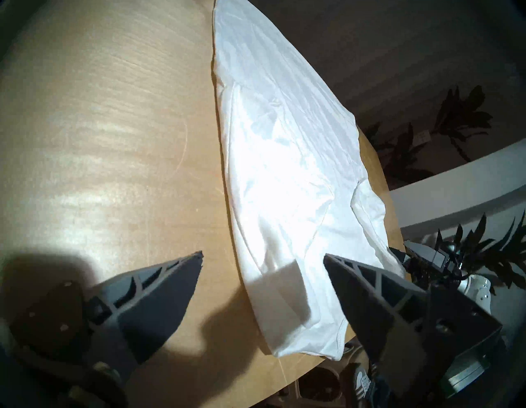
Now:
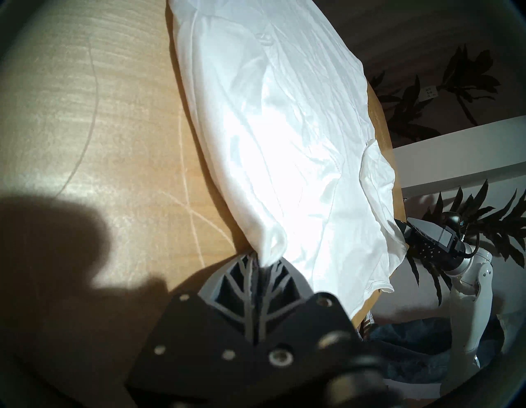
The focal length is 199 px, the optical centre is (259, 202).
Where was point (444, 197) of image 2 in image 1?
[444, 235]
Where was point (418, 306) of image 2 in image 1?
hidden
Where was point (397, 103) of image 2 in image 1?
[391, 150]
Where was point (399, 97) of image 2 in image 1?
[393, 144]
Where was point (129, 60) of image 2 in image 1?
[201, 112]
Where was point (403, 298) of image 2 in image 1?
hidden
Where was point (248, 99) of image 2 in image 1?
[266, 142]
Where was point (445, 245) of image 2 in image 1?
[439, 266]
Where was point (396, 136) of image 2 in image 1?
[393, 180]
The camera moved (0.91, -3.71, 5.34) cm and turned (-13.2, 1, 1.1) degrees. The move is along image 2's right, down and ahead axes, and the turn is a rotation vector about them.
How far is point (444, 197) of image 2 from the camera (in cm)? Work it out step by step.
Match in image 1: (444, 235)
Lens distortion: too large to triangulate
Depth by eye ~ 118.9 cm
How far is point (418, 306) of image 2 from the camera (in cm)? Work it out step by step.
Match in image 1: hidden, so can't triangulate
Depth by eye ~ 107.3 cm
